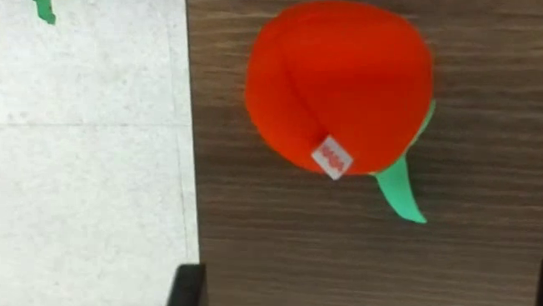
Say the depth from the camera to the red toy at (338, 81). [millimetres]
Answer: roughly 158 mm
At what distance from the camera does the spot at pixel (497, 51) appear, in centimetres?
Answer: roughly 18.9 cm
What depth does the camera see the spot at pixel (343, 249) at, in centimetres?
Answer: roughly 21.6 cm
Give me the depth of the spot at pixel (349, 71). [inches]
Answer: roughly 6.2 in
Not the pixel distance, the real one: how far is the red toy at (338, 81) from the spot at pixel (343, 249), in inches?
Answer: roughly 3.1 in
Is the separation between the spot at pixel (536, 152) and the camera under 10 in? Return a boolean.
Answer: true
